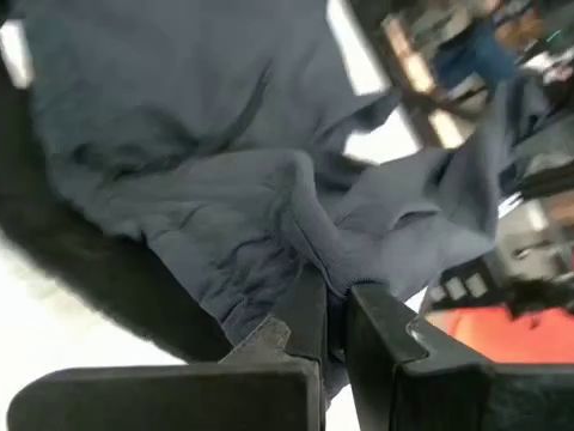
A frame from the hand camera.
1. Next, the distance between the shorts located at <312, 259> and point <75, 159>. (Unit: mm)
~190 mm.
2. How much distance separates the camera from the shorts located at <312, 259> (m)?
~0.107 m.
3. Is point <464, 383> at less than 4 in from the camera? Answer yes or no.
Yes.
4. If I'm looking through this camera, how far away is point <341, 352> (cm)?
~9.4 cm.
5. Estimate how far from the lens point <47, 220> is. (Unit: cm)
~22.3 cm.
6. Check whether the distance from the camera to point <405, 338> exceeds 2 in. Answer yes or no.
Yes.
